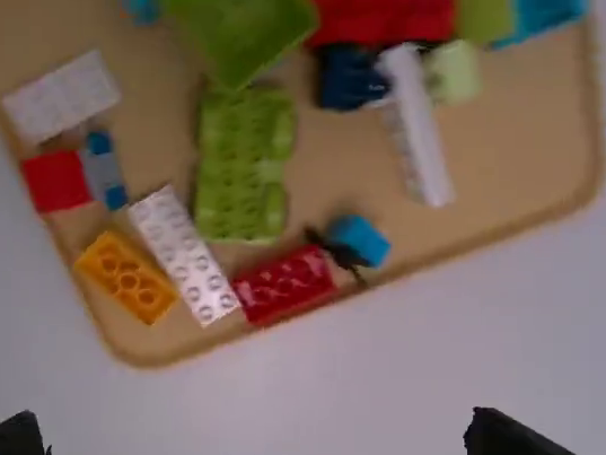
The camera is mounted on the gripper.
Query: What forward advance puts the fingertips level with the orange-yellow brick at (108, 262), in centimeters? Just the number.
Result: 18.8
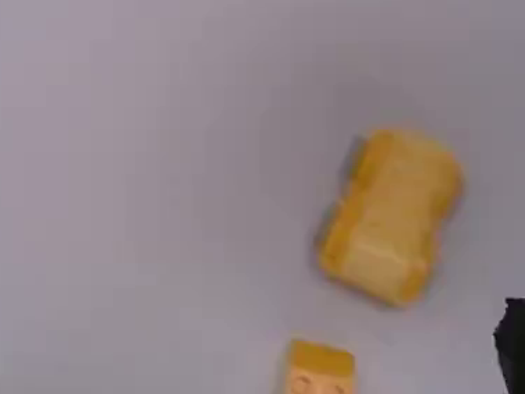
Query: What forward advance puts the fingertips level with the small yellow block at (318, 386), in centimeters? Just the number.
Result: 11.1
